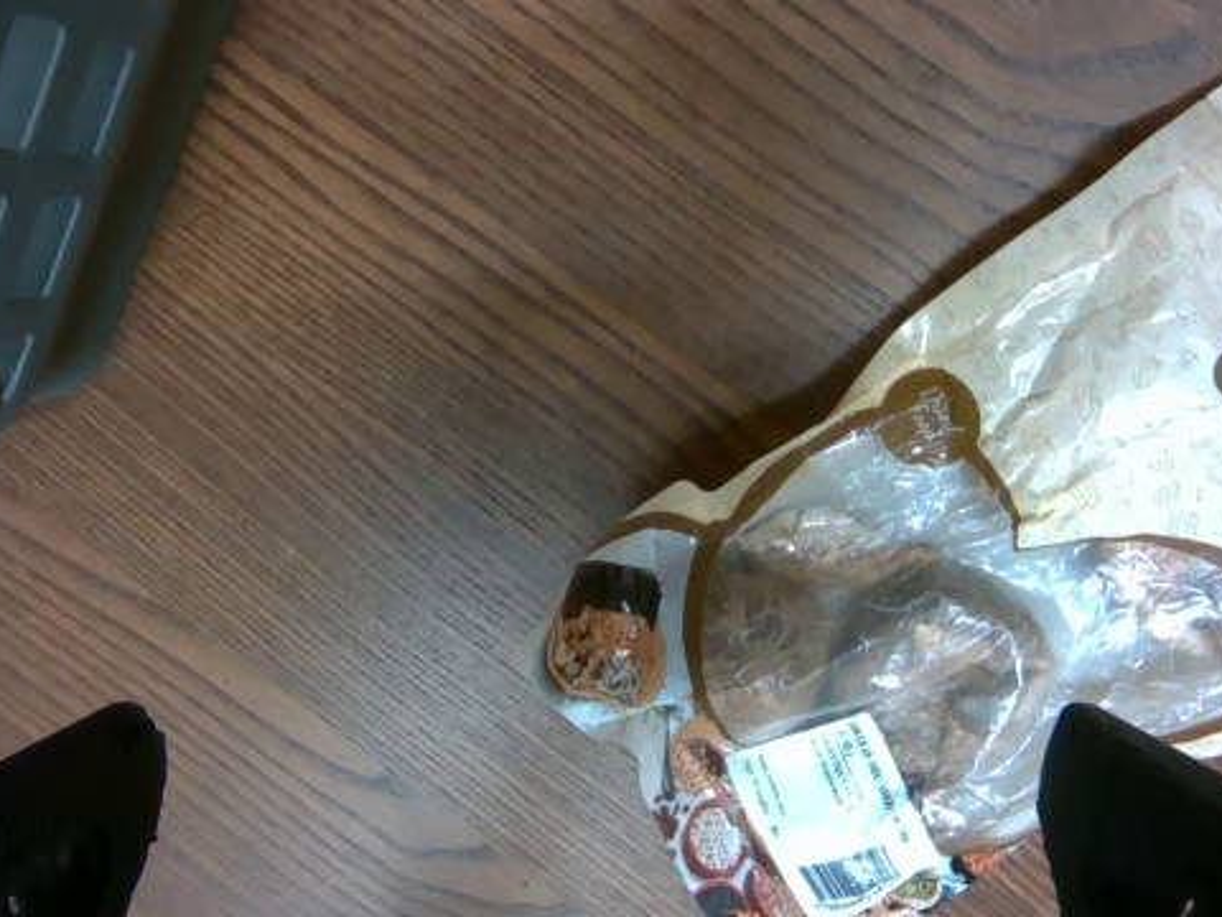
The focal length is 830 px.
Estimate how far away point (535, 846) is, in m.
0.262
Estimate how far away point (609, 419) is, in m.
0.228
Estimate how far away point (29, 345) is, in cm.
20.7
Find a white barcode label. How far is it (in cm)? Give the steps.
Location: (846, 816)
Edges: (763, 849), (903, 777)
Size in pixels = √((903 - 763)² + (849 - 777)²) = 157 px
Real size ≈ 4.1 cm
Distance = focal length · real size / size in pixels = 830 · 4.1 / 157 = 21.7 cm
